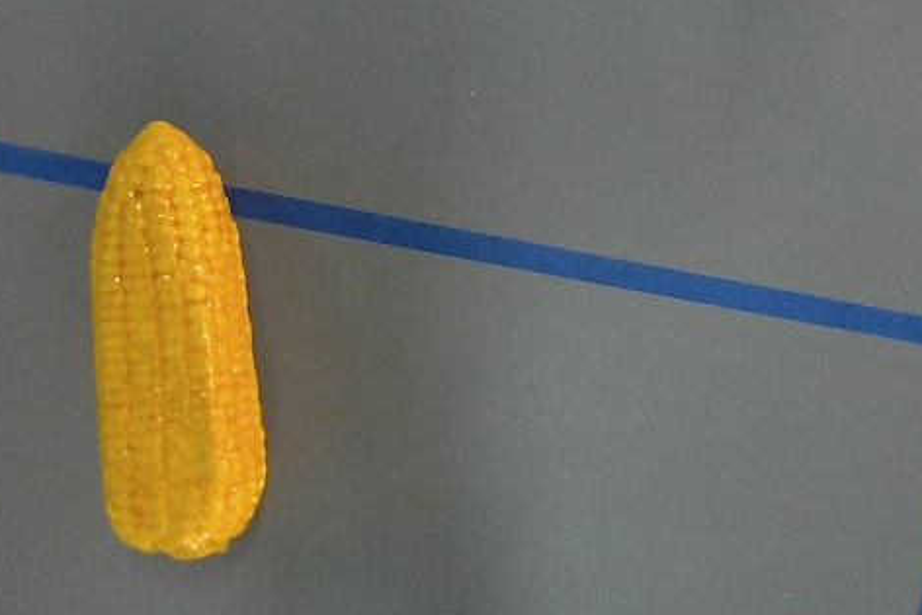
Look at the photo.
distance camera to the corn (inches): 11
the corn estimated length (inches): 5
